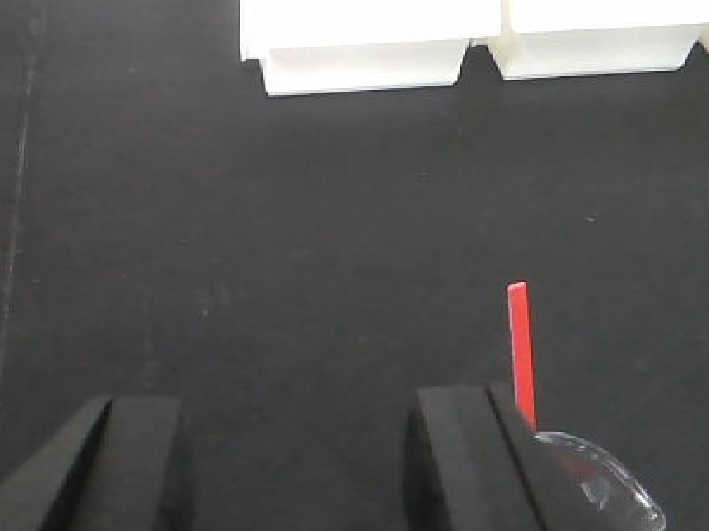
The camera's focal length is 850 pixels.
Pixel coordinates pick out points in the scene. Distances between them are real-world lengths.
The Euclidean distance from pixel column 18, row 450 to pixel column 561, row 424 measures 9.5 inches.
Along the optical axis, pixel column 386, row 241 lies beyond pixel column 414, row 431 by 13.8 inches.
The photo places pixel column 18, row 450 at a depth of 14.3 inches.
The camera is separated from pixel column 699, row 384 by 16.7 inches.
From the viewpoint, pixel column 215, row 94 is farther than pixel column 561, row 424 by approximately 5.7 inches.
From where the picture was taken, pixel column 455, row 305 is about 17.4 inches away.
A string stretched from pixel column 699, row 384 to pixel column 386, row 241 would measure 6.6 inches.
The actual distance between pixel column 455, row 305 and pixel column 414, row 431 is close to 12.9 inches.
